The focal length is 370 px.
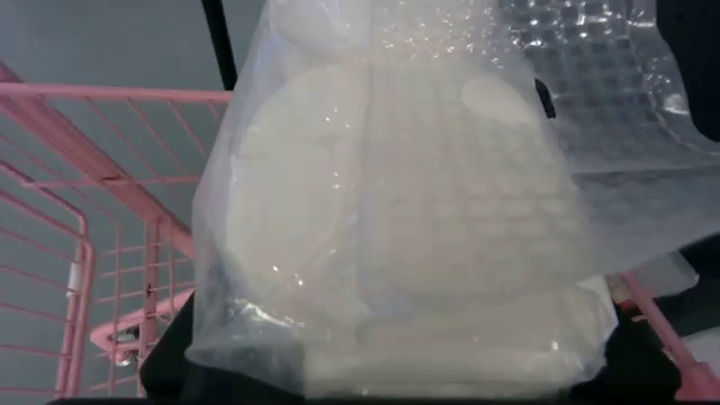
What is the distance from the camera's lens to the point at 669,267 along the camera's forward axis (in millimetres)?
404

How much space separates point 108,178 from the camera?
1.113 feet

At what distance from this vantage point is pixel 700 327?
370 millimetres

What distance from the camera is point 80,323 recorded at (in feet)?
1.106

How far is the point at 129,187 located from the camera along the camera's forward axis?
1.172 feet

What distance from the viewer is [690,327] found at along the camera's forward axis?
37.3 cm

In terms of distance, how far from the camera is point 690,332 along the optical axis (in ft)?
1.210
